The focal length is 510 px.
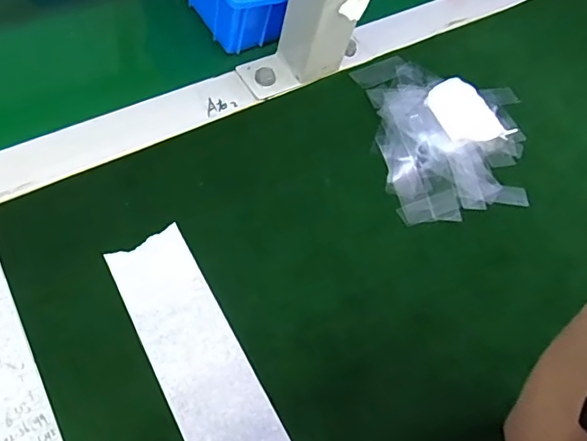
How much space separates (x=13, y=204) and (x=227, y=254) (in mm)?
149

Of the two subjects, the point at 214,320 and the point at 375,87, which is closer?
the point at 214,320

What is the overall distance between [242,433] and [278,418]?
0.022m

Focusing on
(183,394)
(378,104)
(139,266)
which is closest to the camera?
(183,394)

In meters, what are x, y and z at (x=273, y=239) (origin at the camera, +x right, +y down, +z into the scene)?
(-0.016, 0.012, 0.352)

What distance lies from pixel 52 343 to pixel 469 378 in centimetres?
24.6

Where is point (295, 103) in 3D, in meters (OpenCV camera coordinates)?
(-0.001, -0.096, 0.417)

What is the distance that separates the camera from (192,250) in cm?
33.3

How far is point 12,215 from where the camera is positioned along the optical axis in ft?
1.049

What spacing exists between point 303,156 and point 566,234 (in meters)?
0.191

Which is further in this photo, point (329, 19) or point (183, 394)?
point (329, 19)

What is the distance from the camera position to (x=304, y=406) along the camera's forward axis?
0.306 metres

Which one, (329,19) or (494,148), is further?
(494,148)

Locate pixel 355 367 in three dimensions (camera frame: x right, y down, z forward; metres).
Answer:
(0.035, 0.087, 0.324)

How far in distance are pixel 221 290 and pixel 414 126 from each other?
0.686 ft

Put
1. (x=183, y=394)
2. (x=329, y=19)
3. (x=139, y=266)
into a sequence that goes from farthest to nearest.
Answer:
1. (x=329, y=19)
2. (x=139, y=266)
3. (x=183, y=394)

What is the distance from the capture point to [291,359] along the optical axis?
1.038 feet

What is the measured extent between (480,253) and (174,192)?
0.212 meters

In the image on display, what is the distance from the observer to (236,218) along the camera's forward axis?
354mm

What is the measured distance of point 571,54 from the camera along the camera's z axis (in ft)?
1.635

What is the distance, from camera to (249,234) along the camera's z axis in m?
0.351

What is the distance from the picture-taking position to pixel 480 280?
355 millimetres

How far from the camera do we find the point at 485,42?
518mm
